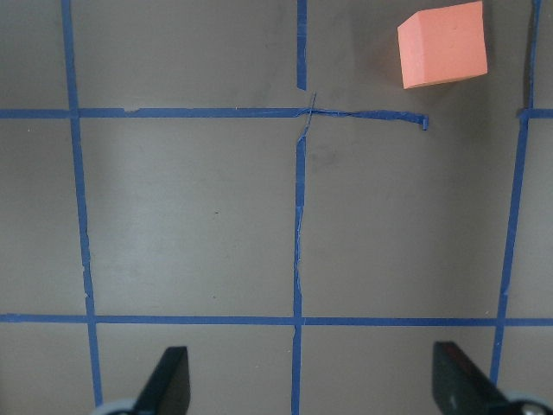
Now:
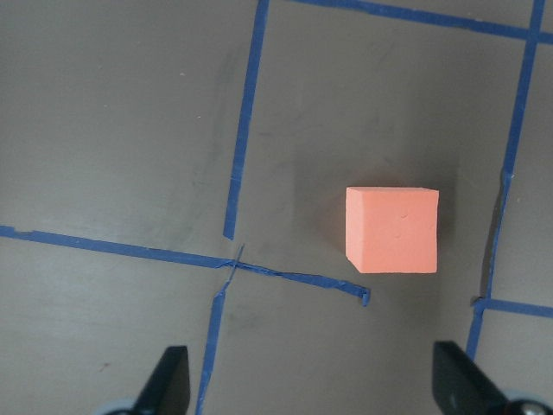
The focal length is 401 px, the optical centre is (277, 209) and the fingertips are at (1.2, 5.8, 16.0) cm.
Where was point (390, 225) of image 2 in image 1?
[444, 37]
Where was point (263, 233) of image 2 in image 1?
[330, 80]
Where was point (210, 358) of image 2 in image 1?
[300, 194]
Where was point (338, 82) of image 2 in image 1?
out of view
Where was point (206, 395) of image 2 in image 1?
[301, 226]
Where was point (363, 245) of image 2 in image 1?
[423, 58]
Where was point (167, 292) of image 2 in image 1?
[257, 144]
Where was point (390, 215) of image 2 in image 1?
[443, 29]
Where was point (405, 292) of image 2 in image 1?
[459, 114]
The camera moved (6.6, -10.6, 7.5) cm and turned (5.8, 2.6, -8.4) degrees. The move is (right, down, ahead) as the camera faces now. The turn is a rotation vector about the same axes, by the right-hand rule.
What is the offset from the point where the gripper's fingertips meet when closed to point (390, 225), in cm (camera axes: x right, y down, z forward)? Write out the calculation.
Match in image 1: (444, 37)
Lens distortion: small
With the camera's turn undone = (444, 37) rotated by (-5.8, -2.6, 8.4) degrees = (437, 109)
Shift in y = 109 - 225 = -116 px
Pixels from centre = 109 - 209 = -100 px
Depth = (focal length × move down - pixels from centre × move ahead) / shift = (401 × (-10.6) - (-100) × 7.5) / (-116) = (-4250.6 - (-750)) / (-116) = -3500.6 / (-116) = 30.2 cm
Right of the camera = (x - centre x) × depth / focal length = (390 - 277) × 30.2 / 401 = 8.5 cm
Down from the camera = (y - centre y) × depth / focal length = (225 - 209) × 30.2 / 401 = 1.2 cm
Offset = (right, down, depth) - fingertips = (8.5, 1.2, 30.2) - (1.2, 5.8, 16.0) = (7.3, -4.6, 14.2) cm
Would closing now pinch that exact spot? no
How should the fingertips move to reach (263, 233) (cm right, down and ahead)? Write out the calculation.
Match in image 1: (330, 80)
Lens distortion: small
With the camera's turn undone = (330, 80) rotated by (-5.8, -2.6, 8.4) degrees = (325, 131)
Shift in y = 131 - 233 = -102 px
Pixels from centre = 131 - 209 = -78 px
Depth = (focal length × move down - pixels from centre × move ahead) / shift = (401 × (-10.6) - (-78) × 7.5) / (-102) = (-4250.6 - (-585)) / (-102) = -3665.6 / (-102) = 35.9 cm
Right of the camera = (x - centre x) × depth / focal length = (263 - 277) × 35.9 / 401 = -1.3 cm
Down from the camera = (y - centre y) × depth / focal length = (233 - 209) × 35.9 / 401 = 2.1 cm
Offset = (right, down, depth) - fingertips = (-1.3, 2.1, 35.9) - (1.2, 5.8, 16.0) = (-2.5, -3.7, 19.9) cm
Would closing now pinch that exact spot? no
